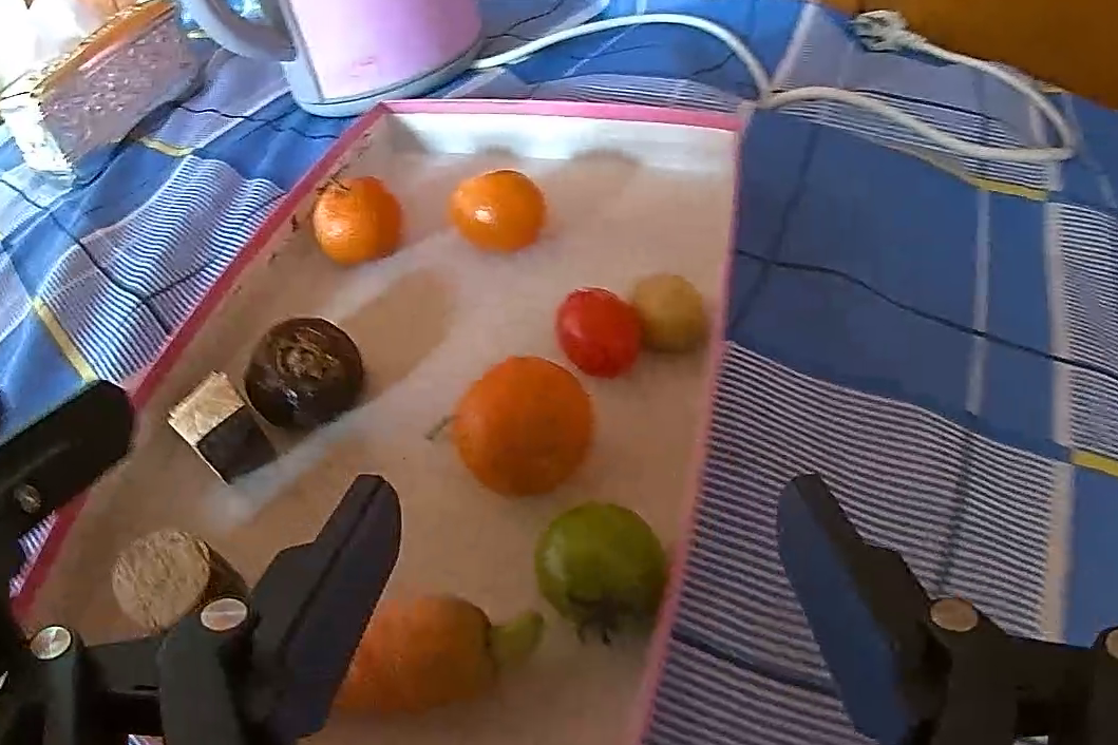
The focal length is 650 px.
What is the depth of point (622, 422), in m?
0.206
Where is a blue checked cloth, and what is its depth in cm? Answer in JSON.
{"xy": [1107, 386], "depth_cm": 19.9}
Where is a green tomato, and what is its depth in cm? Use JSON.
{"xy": [603, 567], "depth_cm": 14.4}
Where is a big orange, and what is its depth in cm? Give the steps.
Pixel: (527, 419)
Endpoints: (470, 470), (579, 383)
Size in the image = √((579 - 470)² + (470 - 383)²) = 139 px
Physical size ≈ 4.0 cm
Depth = focal length × physical size / size in the image = 650 × 4.0 / 139 = 18.7 cm
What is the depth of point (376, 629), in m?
0.136
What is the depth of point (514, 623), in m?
0.141
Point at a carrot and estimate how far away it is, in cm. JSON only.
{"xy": [428, 652], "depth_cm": 13.1}
